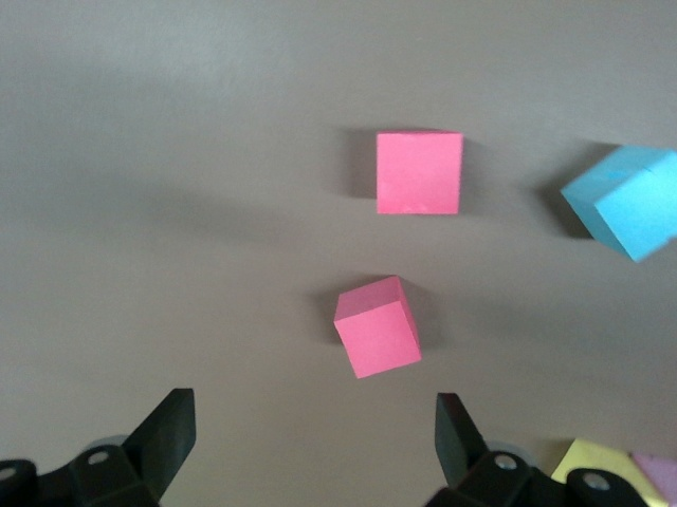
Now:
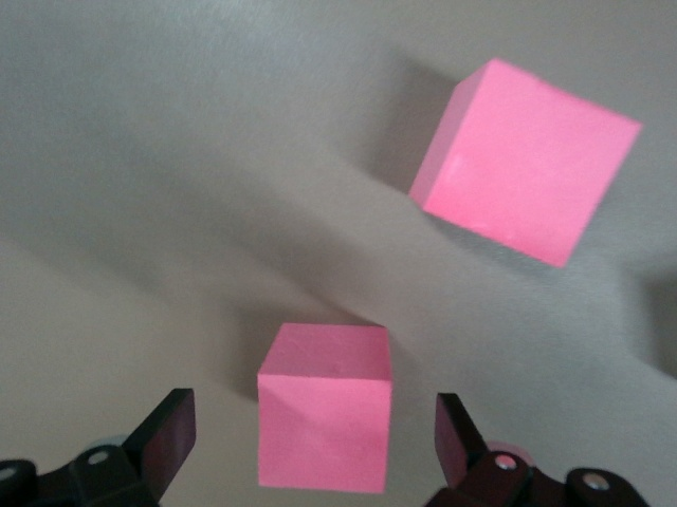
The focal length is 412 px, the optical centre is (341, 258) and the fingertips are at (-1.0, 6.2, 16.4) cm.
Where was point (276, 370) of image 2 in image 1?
[342, 317]
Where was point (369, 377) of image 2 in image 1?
[389, 302]
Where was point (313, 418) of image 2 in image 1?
[370, 334]
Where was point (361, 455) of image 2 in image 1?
[401, 344]
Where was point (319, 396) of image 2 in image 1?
[368, 321]
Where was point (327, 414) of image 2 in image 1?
[375, 329]
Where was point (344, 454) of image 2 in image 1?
[392, 346]
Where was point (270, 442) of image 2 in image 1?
[354, 353]
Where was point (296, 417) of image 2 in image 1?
[361, 336]
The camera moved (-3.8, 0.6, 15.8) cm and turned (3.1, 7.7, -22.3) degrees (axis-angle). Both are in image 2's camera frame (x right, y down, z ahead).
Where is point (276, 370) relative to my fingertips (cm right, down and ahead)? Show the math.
Same point in image 1: (342, 317)
Lens distortion: small
Corrected for the turn = (342, 317) rotated by (-3.1, -7.7, 22.3) degrees = (260, 325)
Shift in y = 325 - 370 = -45 px
Pixels from centre = 325 - 258 = 67 px
Depth = (focal length · move down - pixels from centre · move ahead) / shift = (412 · 0.6 - 67 · 15.8) / (-45) = (247.2 - 1058.6) / (-45) = -811.4 / (-45) = 18.0 cm
Right of the camera = (x - centre x) · depth / focal length = (276 - 341) · 18.0 / 412 = -2.8 cm
Down from the camera = (y - centre y) · depth / focal length = (370 - 258) · 18.0 / 412 = 4.9 cm
Offset = (right, down, depth) - fingertips = (-2.8, 4.9, 18.0) - (-1.0, 6.2, 16.4) = (-1.8, -1.3, 1.6) cm
Between the fingers? no
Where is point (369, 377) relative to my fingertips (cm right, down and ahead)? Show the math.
Same point in image 1: (389, 302)
Lens distortion: small
Corrected for the turn = (389, 302) rotated by (-3.1, -7.7, 22.3) degrees = (310, 328)
Shift in x = 310 - 369 = -59 px
Pixels from centre = 310 - 341 = -31 px
Depth = (focal length · move right - pixels from centre · move ahead) / shift = (412 · (-3.8) - (-31) · 15.8) / (-59) = (-1565.6 - (-489.8)) / (-59) = -1075.8 / (-59) = 18.2 cm
Right of the camera = (x - centre x) · depth / focal length = (369 - 341) · 18.2 / 412 = 1.2 cm
Down from the camera = (y - centre y) · depth / focal length = (377 - 258) · 18.2 / 412 = 5.3 cm
Offset = (right, down, depth) - fingertips = (1.2, 5.3, 18.2) - (-1.0, 6.2, 16.4) = (2.2, -0.9, 1.8) cm
Between the fingers? no
